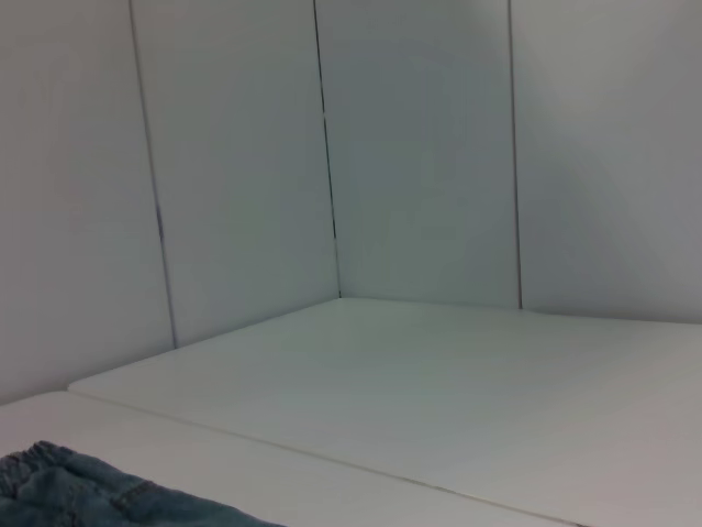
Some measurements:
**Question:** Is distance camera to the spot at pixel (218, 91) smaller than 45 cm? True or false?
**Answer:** False

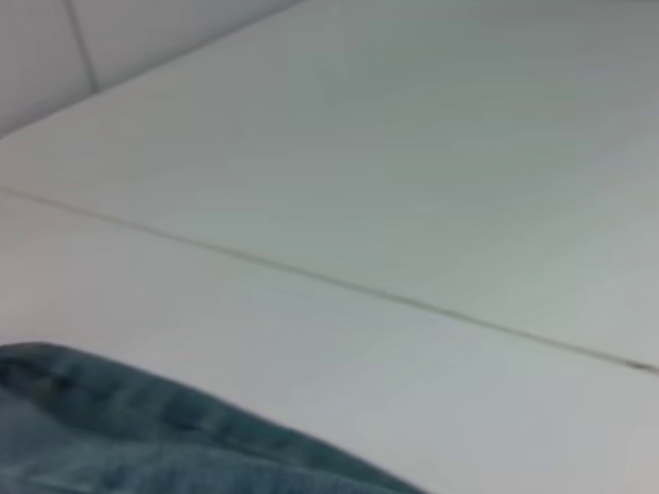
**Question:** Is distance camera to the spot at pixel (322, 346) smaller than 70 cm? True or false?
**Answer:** True

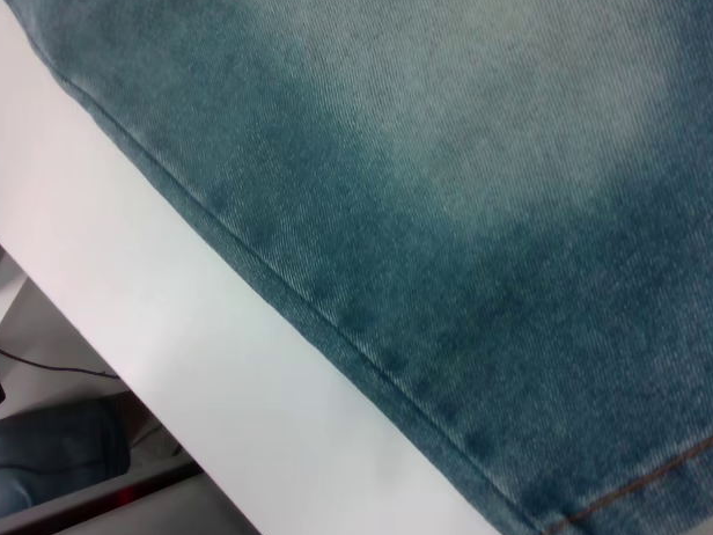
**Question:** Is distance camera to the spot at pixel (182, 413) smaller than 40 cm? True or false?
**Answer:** True

